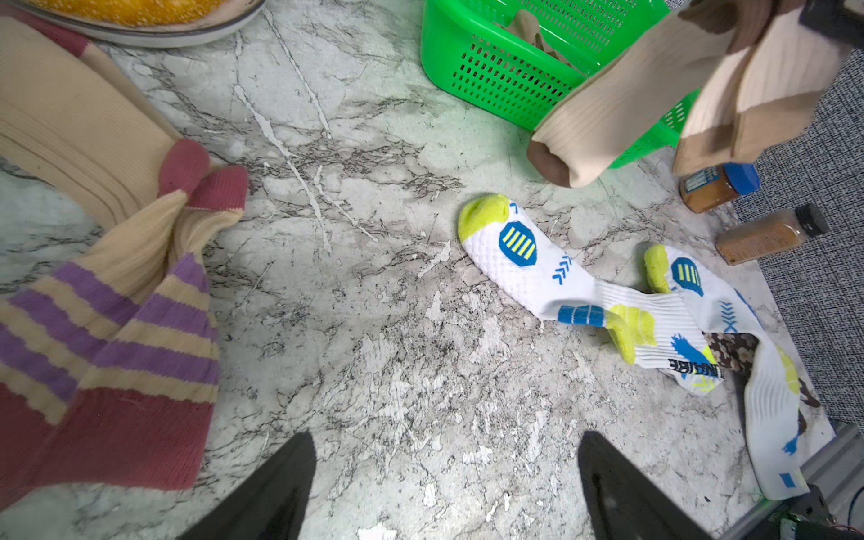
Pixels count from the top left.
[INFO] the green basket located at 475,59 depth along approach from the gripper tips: 28.2 cm
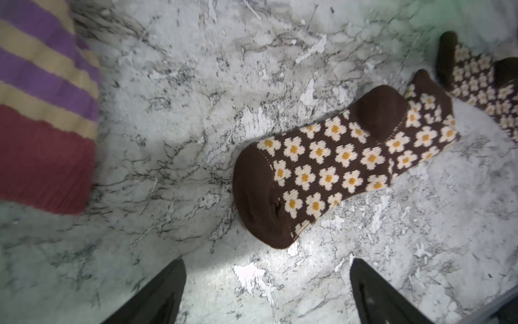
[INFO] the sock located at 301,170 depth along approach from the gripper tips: 7.7 cm
